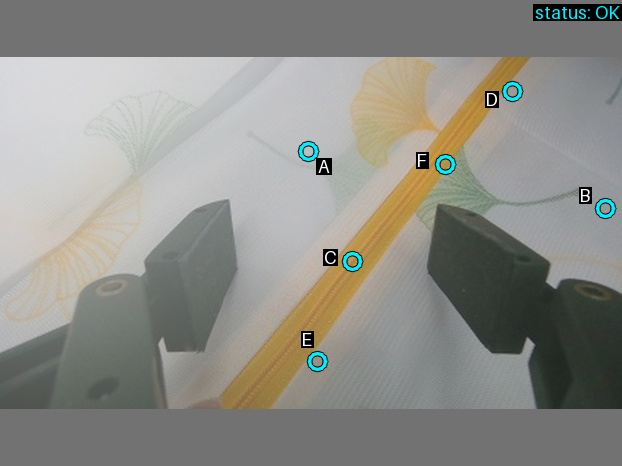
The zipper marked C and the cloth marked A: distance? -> 1.7 inches.
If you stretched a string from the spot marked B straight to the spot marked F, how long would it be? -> 2.4 inches.
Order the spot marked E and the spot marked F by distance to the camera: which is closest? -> The spot marked E.
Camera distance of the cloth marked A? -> 4.7 inches.
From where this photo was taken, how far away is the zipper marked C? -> 4.3 inches.
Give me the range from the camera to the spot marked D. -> 5.4 inches.
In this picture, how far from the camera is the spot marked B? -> 4.7 inches.
